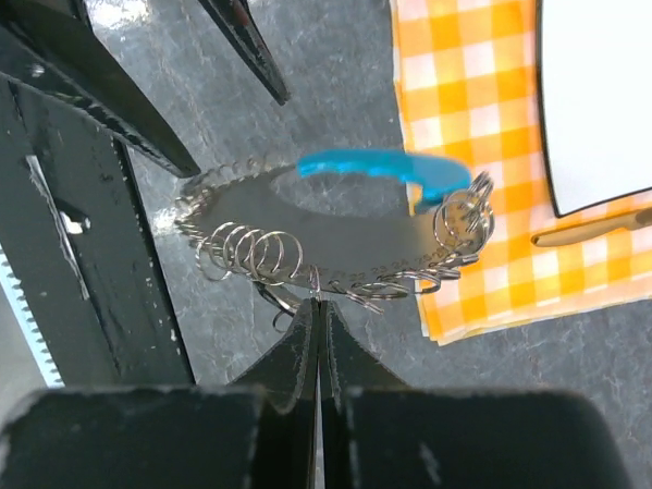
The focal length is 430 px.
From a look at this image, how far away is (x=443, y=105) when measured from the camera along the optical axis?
354mm

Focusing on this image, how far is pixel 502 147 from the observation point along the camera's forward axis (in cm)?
37.2

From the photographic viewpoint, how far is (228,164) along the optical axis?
355mm

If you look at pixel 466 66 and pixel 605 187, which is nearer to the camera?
pixel 466 66

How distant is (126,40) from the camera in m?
0.318

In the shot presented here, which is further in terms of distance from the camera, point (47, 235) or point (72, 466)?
point (47, 235)

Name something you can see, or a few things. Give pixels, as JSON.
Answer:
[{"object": "keyring", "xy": [273, 253]}]

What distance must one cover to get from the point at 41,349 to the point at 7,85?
0.737ft

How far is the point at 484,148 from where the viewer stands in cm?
37.0

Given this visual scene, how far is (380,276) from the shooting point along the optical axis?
15.9 centimetres

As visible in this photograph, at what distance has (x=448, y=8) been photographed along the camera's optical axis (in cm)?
33.2

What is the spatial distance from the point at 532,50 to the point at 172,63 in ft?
0.950

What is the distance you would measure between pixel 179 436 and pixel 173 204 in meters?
0.352

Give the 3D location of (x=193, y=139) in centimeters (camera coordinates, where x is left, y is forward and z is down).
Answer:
(10.8, 34.5, -8.5)

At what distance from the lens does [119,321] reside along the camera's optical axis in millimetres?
384

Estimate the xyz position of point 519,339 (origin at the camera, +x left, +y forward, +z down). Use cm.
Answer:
(-20.4, 44.5, 10.0)

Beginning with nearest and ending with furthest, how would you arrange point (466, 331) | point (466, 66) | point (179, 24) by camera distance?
point (179, 24)
point (466, 66)
point (466, 331)

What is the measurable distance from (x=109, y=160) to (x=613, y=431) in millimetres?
621
